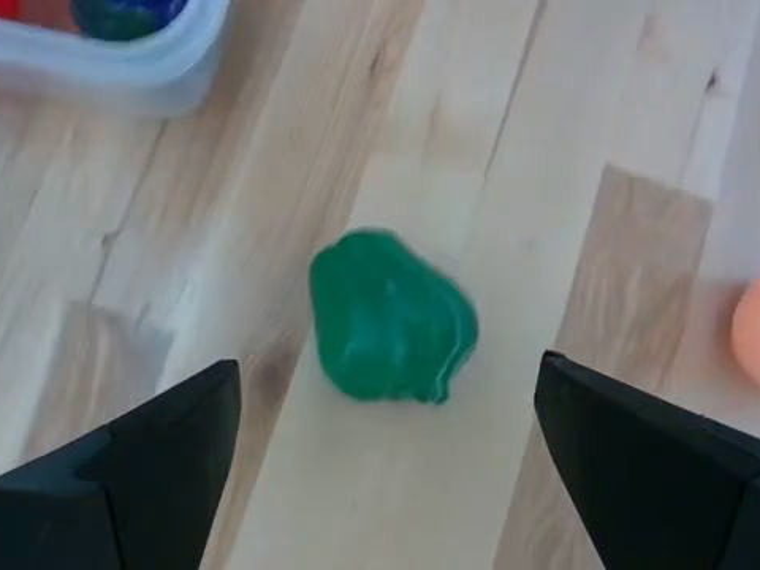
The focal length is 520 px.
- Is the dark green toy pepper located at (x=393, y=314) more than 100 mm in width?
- nope
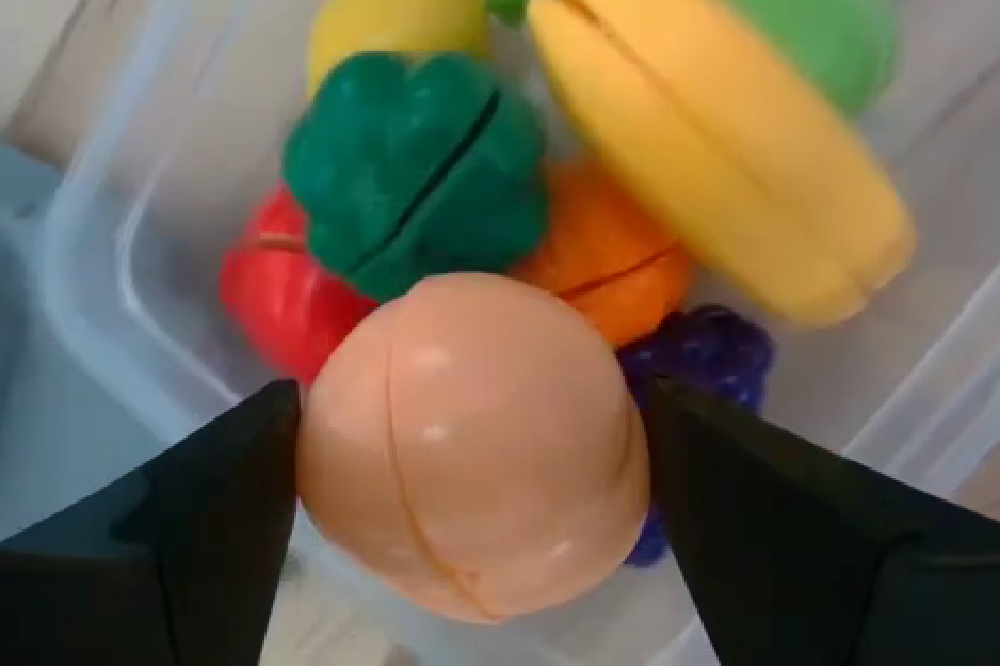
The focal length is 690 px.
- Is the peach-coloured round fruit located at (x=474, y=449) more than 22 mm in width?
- yep
